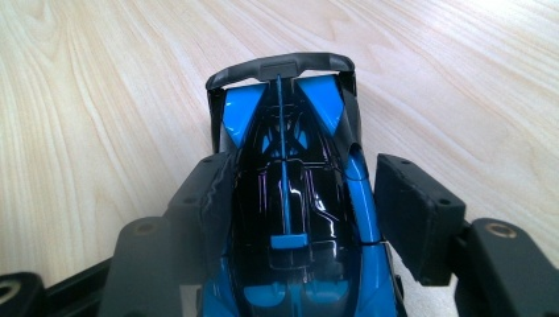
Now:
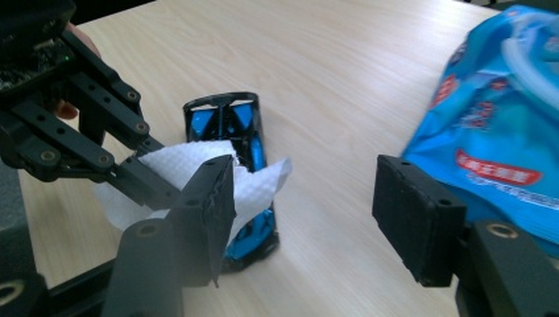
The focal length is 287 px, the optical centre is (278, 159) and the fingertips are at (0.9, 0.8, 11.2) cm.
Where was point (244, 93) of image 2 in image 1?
[323, 55]
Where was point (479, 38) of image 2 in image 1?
out of view
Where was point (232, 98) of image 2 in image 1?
[300, 65]
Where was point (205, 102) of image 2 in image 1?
[247, 73]
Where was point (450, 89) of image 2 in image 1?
out of view
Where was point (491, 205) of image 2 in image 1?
out of view
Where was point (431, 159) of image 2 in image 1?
out of view
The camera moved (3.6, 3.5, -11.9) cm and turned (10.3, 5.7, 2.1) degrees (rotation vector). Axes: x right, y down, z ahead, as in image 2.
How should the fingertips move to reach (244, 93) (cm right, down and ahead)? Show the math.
In image 1: (323, 55)
Lens distortion: small
With the camera's turn undone = (323, 55) rotated by (-10.3, -5.7, -2.1) degrees = (290, 110)
Disparity in x = 290 - 244 = 46 px
Pixels from centre = 290 - 278 = 12 px
Depth = (focal length * move right - pixels from centre * move ahead) / disparity = (287 * 3.6 - 12 * (-11.9)) / 46 = (1033.2 - (-142.8)) / 46 = 1176 / 46 = 25.6 cm
Right of the camera = (x - centre x) * depth / focal length = (244 - 278) * 25.6 / 287 = -3.0 cm
Down from the camera = (y - centre y) * depth / focal length = (93 - 159) * 25.6 / 287 = -5.9 cm
From the fingertips = (right, down, depth) - fingertips = (-3.0, -5.9, 25.6) - (0.9, 0.8, 11.2) = (-3.9, -6.7, 14.4) cm
Between the fingers? no
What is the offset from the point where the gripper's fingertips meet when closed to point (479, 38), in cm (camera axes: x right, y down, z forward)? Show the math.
In image 1: out of view, so can't triangulate
Depth ~ 23.7 cm
Right of the camera ~ 16.8 cm
Down from the camera ~ -10.0 cm
From the fingertips = (right, down, depth) - fingertips = (16.8, -10.0, 23.7) - (0.9, 0.8, 11.2) = (15.9, -10.8, 12.5) cm
Between the fingers? no
